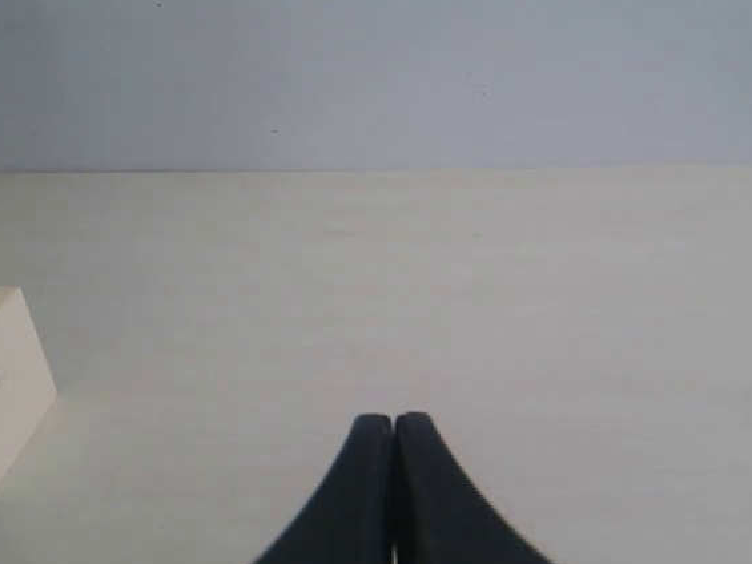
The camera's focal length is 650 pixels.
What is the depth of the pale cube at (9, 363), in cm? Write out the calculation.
Real size ≈ 9.6 cm
Endpoints: (9, 287), (9, 467)
Size in pixels = 467 - 287 = 180 px
Depth = focal length * real size / size in pixels = 650 * 9.6 / 180 = 34.7 cm
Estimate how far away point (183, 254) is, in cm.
54.4
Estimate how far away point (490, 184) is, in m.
0.65
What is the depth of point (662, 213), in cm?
59.6
